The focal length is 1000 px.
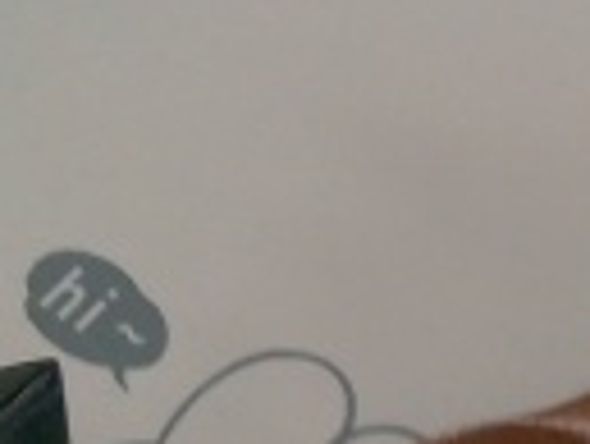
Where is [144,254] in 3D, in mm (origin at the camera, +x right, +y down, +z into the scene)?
(-28, 7, 195)

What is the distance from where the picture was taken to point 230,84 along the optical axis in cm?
22.1

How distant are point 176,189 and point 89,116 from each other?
0.028 metres

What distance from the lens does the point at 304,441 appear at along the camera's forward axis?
0.549 feet

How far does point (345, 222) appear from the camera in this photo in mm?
196

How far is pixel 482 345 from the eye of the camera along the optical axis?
17.6cm

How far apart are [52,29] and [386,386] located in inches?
4.60

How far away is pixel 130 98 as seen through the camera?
0.221 meters

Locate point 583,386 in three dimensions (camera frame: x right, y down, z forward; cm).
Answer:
(5.1, 2.9, 16.9)

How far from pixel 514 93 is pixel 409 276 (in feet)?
0.176

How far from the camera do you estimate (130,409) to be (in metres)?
0.175

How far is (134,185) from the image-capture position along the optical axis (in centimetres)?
20.6

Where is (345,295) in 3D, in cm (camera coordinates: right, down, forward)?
(1.0, 1.4, 18.6)

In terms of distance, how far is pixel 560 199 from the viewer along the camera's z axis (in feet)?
0.641

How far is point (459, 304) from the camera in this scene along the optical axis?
18.2cm

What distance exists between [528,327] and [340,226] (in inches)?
1.65
